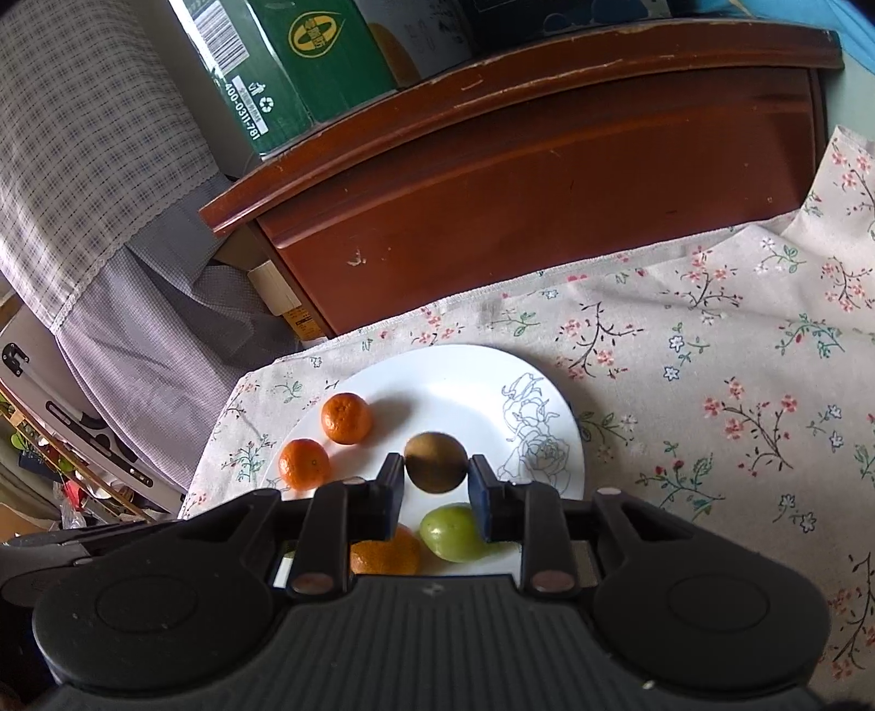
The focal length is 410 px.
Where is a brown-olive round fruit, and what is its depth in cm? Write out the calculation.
Location: (436, 462)
Opposite edges: (436, 431), (436, 494)
Apparent span = 494 - 431 = 63 px
Real span ≈ 2.2 cm
Distance from the camera = focal length · real span / apparent span = 410 · 2.2 / 63 = 14.3 cm
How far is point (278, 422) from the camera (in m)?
0.327
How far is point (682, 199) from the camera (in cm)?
22.6
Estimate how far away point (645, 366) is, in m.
0.209
